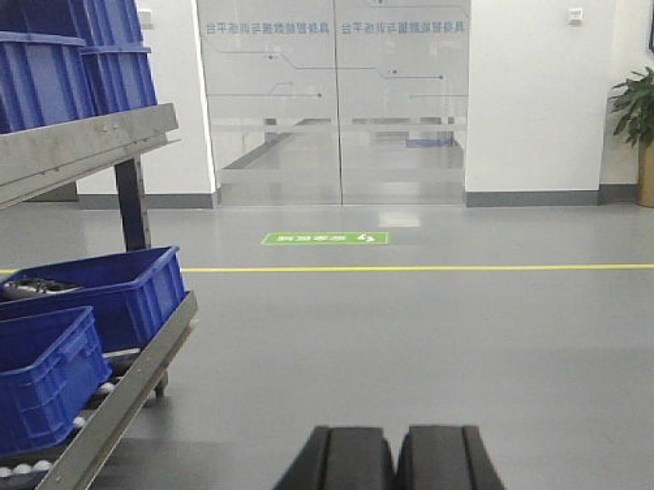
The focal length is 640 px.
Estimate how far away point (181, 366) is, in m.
2.247
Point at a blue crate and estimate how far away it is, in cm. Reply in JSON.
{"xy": [43, 365], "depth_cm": 117.9}
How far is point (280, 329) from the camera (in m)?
2.546
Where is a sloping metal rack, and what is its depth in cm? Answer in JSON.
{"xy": [31, 162], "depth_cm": 102.6}
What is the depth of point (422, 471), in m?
0.104
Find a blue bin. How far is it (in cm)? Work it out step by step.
Pixel: (35, 85)
Edges: (38, 35), (38, 125)
Size in pixels = 125 - 35 = 90 px
Actual size ≈ 14.6 cm
Distance = focal length × actual size / size in pixels = 640 × 14.6 / 90 = 103.8 cm
